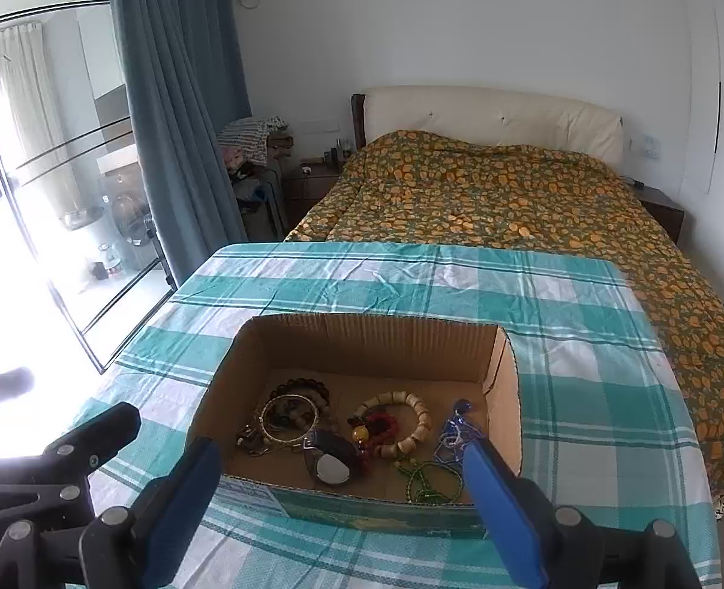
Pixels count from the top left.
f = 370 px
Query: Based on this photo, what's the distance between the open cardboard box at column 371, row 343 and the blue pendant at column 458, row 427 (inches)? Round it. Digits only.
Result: 5
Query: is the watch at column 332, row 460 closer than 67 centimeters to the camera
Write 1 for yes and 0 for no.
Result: 1
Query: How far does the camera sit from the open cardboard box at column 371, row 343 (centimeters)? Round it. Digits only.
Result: 42
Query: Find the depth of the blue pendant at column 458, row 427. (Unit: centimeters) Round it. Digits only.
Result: 36
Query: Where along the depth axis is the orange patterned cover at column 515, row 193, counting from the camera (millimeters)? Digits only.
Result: 1734
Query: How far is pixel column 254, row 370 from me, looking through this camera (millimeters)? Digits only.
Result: 430
